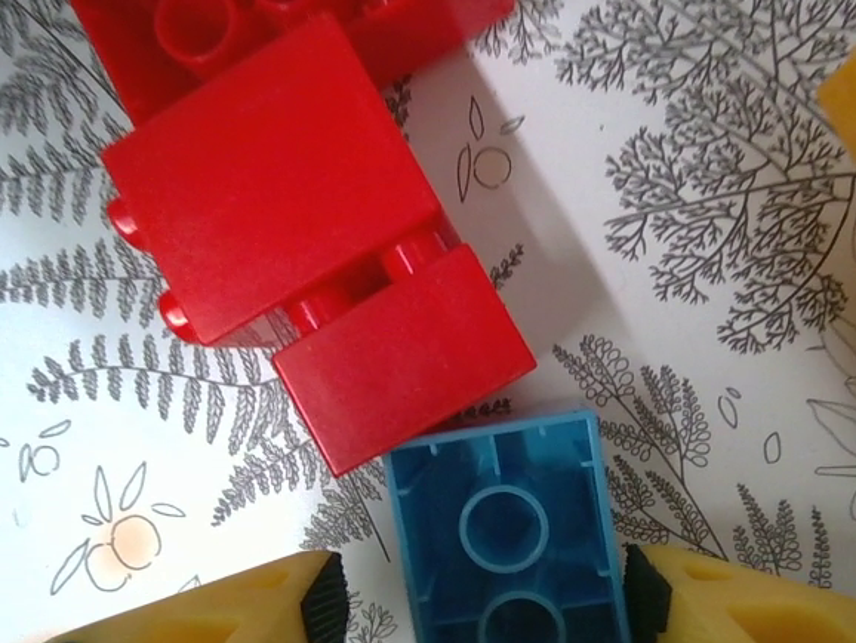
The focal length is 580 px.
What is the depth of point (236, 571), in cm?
11.1
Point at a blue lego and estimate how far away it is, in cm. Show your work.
Position in the image: (501, 504)
Edge pixels: (408, 592), (617, 558)
Size in pixels = √((617 − 408)² + (592 − 558)²) = 212 px
Real size ≈ 3.1 cm
Distance from the camera = focal length × real size ÷ size in pixels = 580 × 3.1 ÷ 212 = 8.5 cm
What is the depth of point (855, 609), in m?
0.07
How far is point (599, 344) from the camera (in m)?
0.11
